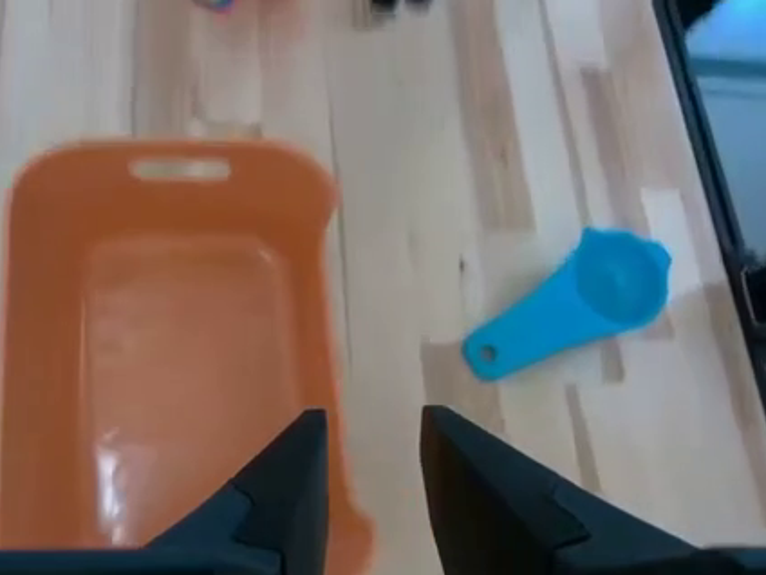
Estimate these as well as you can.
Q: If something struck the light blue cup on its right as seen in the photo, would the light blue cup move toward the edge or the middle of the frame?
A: the middle
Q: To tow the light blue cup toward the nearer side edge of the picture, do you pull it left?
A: no
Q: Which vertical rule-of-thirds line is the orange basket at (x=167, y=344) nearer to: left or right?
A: left
